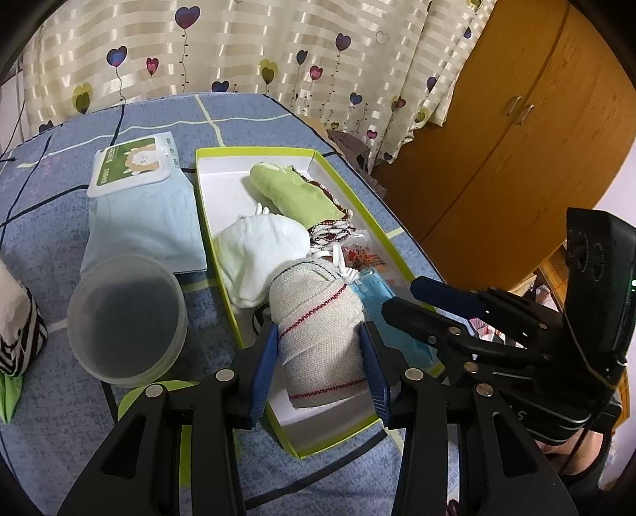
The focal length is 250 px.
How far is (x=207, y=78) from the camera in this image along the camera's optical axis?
0.420 m

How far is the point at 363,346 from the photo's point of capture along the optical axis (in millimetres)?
106

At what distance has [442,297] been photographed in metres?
0.162

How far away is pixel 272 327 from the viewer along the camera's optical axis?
0.111 meters

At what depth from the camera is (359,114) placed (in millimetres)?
773

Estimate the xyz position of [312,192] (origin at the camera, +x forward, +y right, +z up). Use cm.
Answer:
(21.6, -0.3, 6.7)

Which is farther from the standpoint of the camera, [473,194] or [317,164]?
[473,194]

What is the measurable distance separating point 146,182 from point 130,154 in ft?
0.166

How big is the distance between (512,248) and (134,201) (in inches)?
39.05

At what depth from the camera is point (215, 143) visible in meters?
0.290

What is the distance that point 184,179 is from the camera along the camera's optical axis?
0.143m

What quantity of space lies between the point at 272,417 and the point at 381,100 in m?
0.932

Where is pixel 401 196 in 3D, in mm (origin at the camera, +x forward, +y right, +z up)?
(1001, 376, 309)

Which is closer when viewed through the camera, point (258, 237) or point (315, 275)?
point (315, 275)

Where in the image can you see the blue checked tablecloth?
(56, 191)

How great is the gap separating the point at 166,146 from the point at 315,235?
0.150 m

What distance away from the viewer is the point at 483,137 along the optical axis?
63.2 centimetres

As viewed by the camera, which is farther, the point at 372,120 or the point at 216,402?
the point at 372,120

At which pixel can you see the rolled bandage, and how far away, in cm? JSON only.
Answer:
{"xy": [322, 337], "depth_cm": 10.5}
